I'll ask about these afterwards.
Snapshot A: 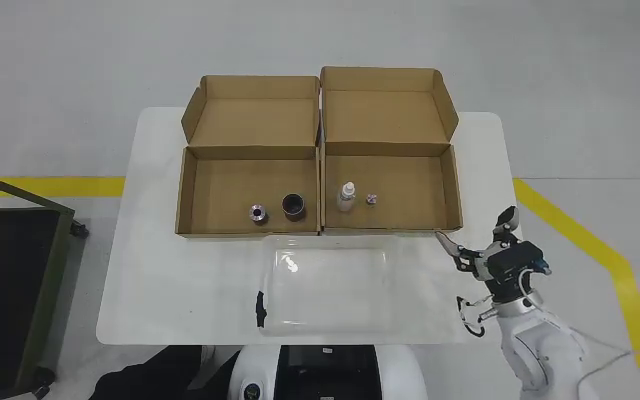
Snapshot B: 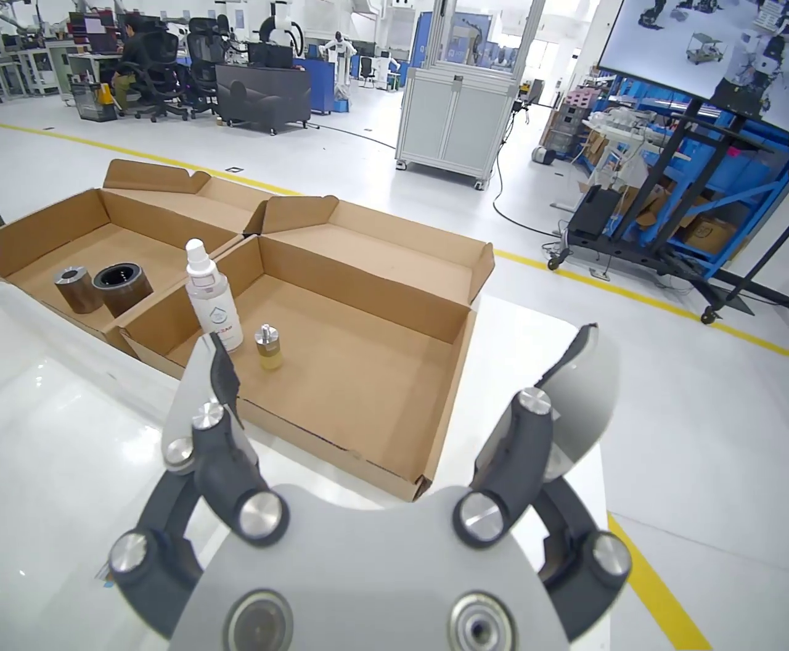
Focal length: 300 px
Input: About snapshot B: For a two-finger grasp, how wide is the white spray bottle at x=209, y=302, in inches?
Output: 1.6 inches
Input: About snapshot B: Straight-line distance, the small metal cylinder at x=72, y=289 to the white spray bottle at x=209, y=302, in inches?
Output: 8.2 inches
